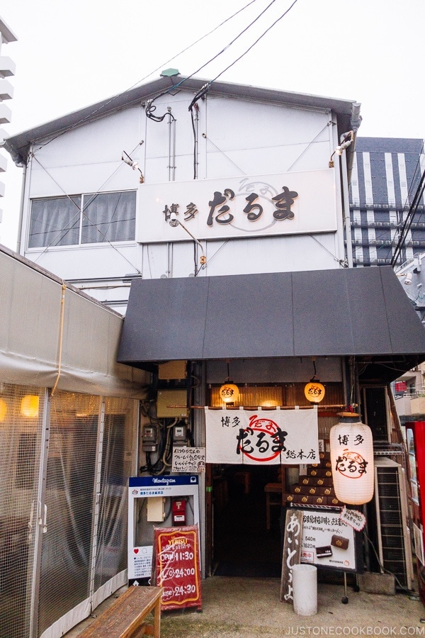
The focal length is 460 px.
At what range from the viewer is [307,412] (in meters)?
8.20

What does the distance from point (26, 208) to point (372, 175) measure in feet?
243

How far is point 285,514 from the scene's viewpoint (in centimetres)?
856

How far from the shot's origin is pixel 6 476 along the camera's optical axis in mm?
5293

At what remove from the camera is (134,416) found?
9359 mm

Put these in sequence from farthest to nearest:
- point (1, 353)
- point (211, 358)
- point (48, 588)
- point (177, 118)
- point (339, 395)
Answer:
point (177, 118), point (339, 395), point (211, 358), point (48, 588), point (1, 353)

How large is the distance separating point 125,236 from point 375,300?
5.90 metres

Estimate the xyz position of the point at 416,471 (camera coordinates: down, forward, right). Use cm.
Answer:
(260, 782, 350)

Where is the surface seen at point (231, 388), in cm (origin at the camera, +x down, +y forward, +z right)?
(136, 892, 38)

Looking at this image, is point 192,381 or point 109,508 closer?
point 109,508

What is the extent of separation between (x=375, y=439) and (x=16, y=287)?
34.0ft

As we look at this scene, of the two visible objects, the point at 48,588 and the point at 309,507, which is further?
the point at 309,507

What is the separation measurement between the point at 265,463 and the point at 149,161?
727 cm

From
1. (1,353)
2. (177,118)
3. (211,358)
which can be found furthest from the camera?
(177,118)

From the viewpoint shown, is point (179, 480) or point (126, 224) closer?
point (179, 480)

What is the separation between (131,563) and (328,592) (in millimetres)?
3545

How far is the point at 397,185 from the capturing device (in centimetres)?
7538

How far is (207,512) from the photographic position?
916cm

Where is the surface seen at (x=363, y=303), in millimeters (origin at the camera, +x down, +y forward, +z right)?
(-271, 7773, 2564)

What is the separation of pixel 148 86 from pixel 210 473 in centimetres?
893

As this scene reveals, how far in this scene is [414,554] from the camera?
10.1 metres

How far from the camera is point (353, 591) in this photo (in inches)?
323

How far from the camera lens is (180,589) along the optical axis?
741 cm
